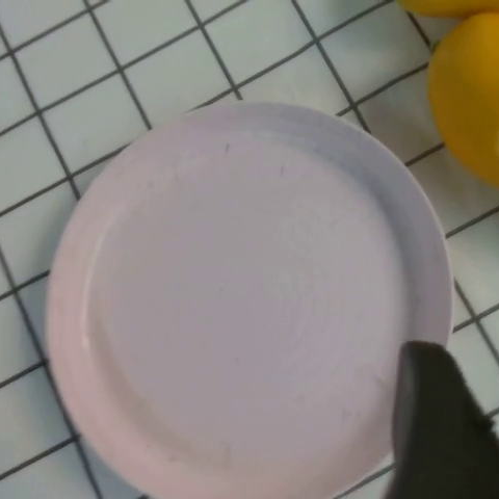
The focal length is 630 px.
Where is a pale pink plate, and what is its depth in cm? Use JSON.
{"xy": [239, 292], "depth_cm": 31.4}
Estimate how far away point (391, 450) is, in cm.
7.3
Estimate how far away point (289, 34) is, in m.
0.340
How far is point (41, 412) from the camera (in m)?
0.319
